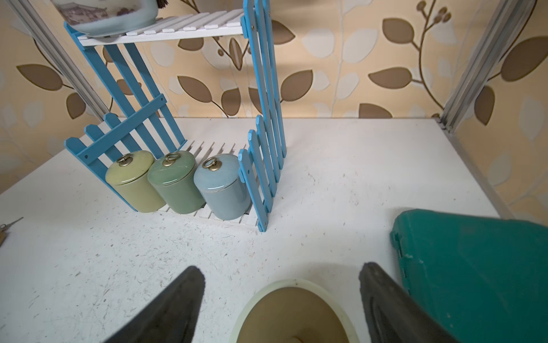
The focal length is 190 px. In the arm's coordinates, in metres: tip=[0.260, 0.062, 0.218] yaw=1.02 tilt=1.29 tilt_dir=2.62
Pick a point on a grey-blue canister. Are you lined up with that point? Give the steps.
Grey-blue canister: at (223, 191)
Where the gripper would land, going straight down: (293, 327)
Error right in the image ≈ -0.101 m
Error up in the image ≈ 0.159 m
Image right, in the arm's axes = (cos(yaw), sin(yaw)) = (cos(1.02), sin(1.02)) = (0.523, 0.852)
Image up, in the arm's axes = (-sin(yaw), cos(yaw)) = (-0.852, 0.523)
Move = error right · image right + error up · image up = -0.101 · (0.523, 0.852) + 0.159 · (-0.852, 0.523) = (-0.188, -0.003) m
Target = tip + move = (0.260, 0.062) + (-0.188, -0.003) = (0.072, 0.059) m
Length of the move = √((-0.188)² + (-0.003)²) = 0.188 m
Lined up (within 0.02 m)? 0.188 ≥ 0.02, so no
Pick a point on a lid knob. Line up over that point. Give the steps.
Lid knob: at (212, 163)
Where the gripper would land, going straight down: (293, 327)
Error right in the image ≈ -0.119 m
Error up in the image ≈ 0.192 m
Image right, in the arm's axes = (cos(yaw), sin(yaw)) = (cos(1.02), sin(1.02)) = (0.523, 0.852)
Image up, in the arm's axes = (-sin(yaw), cos(yaw)) = (-0.852, 0.523)
Move = error right · image right + error up · image up = -0.119 · (0.523, 0.852) + 0.192 · (-0.852, 0.523) = (-0.226, -0.001) m
Target = tip + move = (0.260, 0.062) + (-0.226, -0.001) = (0.034, 0.061) m
Length of the move = √((-0.226)² + (-0.001)²) = 0.226 m
Lined up already (within 0.02 m)? 0.226 ≥ 0.02, so no
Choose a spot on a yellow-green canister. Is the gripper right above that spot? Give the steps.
Yellow-green canister: at (128, 170)
Where the gripper would land, going straight down: (293, 327)
Error right in the image ≈ -0.273 m
Error up in the image ≈ 0.201 m
Image right, in the arm's axes = (cos(yaw), sin(yaw)) = (cos(1.02), sin(1.02)) = (0.523, 0.852)
Image up, in the arm's axes = (-sin(yaw), cos(yaw)) = (-0.852, 0.523)
Move = error right · image right + error up · image up = -0.273 · (0.523, 0.852) + 0.201 · (-0.852, 0.523) = (-0.314, -0.127) m
Target = tip + move = (0.260, 0.062) + (-0.314, -0.127) = (-0.054, -0.065) m
Length of the move = √((-0.314)² + (-0.127)²) = 0.339 m
Lined up (within 0.02 m)? 0.339 ≥ 0.02, so no
